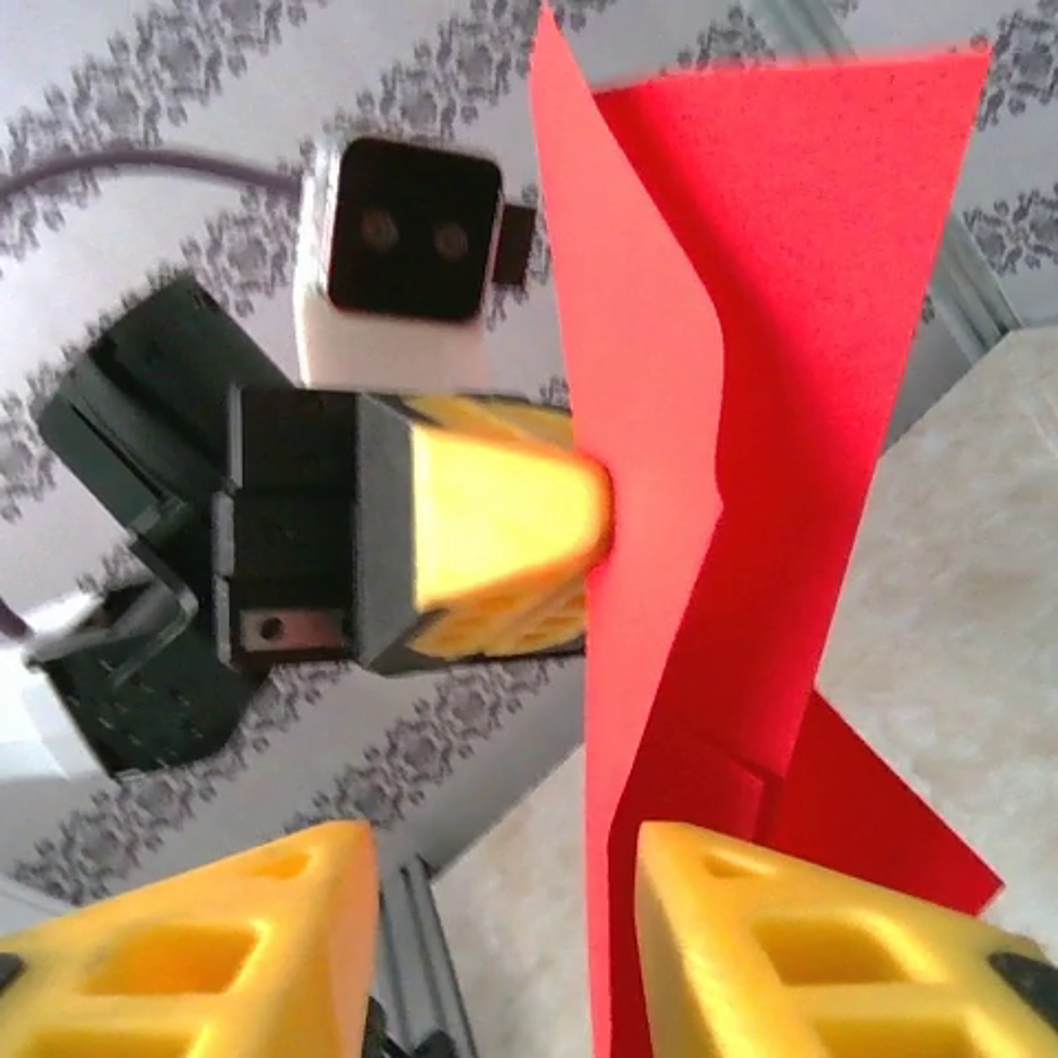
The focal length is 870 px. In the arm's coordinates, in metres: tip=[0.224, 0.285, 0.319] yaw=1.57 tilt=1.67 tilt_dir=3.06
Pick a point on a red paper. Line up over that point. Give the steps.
Red paper: at (746, 219)
Going straight down, the gripper lands: below the picture
Error right in the picture ≈ 0.068 m
Error up in the picture ≈ 0.050 m
Picture right, in the arm's axes = (cos(yaw), sin(yaw)) = (cos(1.57), sin(1.57)) = (0.001, 1.000)
Picture up, in the arm's axes = (-sin(yaw), cos(yaw)) = (-1.000, 0.001)
Move = error right × picture right + error up × picture up = 0.068 × (0.001, 1.000) + 0.050 × (-1.000, 0.001) = (-0.050, 0.068) m
Target = tip + move = (0.224, 0.285) + (-0.050, 0.068) = (0.174, 0.353) m
Length of the move = √((-0.050)² + 0.068²) = 0.084 m
Lined up before the move (within 0.02 m)? 0.084 ≥ 0.02, so no
